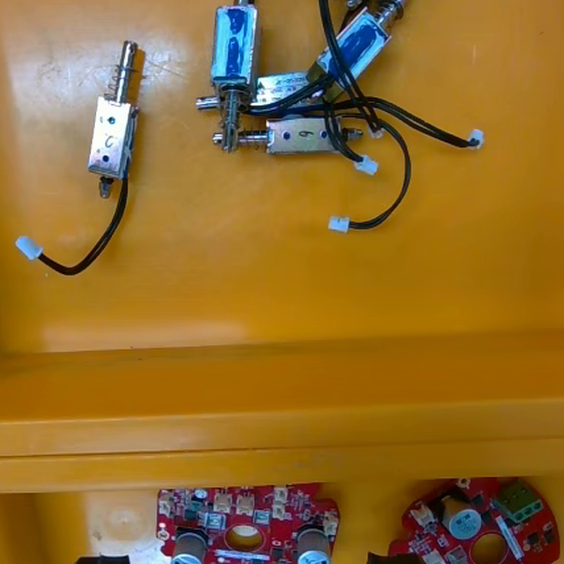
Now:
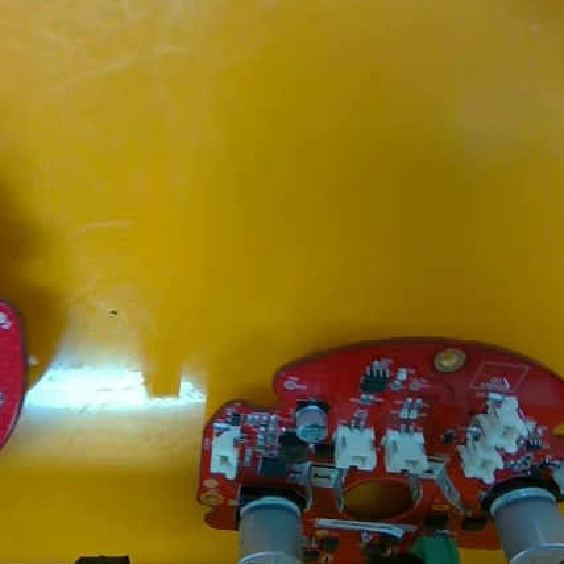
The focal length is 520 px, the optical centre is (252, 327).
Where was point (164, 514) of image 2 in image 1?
out of view
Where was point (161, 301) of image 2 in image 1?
out of view
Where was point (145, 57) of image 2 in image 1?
out of view
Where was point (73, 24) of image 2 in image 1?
out of view
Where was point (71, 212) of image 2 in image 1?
out of view
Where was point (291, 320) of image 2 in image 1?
out of view
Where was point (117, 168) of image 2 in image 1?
out of view
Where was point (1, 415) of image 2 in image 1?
out of view
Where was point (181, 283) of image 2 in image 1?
out of view
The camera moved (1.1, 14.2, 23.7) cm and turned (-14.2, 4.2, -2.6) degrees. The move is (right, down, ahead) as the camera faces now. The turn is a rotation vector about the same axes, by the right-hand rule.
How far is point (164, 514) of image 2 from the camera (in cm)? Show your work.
Match in image 1: out of view, so can't triangulate
Depth: about 14.3 cm
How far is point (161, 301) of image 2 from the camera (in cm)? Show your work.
Match in image 1: out of view, so can't triangulate
Depth: about 11.0 cm
